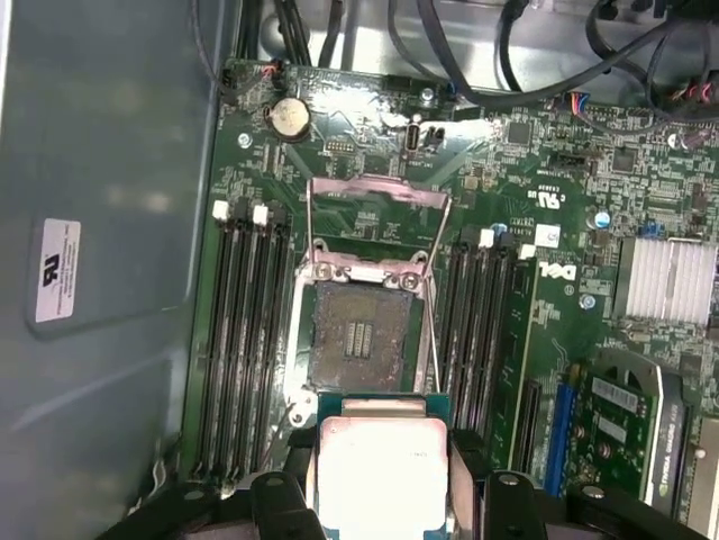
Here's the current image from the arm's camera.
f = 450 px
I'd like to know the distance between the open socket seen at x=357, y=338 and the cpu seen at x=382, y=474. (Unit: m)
About 0.104m.
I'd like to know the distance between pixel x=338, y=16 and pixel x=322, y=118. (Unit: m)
About 0.066m.
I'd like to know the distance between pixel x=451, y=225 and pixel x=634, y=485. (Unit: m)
About 0.143m.
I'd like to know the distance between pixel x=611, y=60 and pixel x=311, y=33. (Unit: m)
About 0.162m.
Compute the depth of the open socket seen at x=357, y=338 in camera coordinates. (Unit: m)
About 0.242m.
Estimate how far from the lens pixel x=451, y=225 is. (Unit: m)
About 0.242m.
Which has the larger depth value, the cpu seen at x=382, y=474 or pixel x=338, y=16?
Pixel x=338, y=16.
